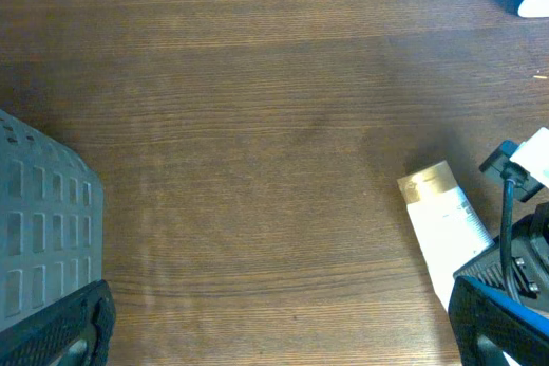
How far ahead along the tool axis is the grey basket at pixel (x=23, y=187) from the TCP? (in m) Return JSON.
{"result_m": 0.124}
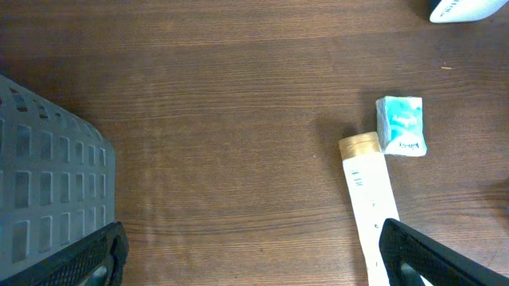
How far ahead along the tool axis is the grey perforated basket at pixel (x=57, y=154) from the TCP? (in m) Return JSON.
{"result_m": 0.125}
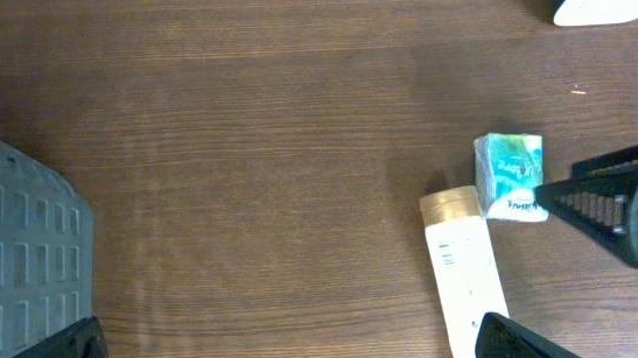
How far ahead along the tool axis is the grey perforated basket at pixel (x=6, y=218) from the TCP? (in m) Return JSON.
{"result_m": 0.123}
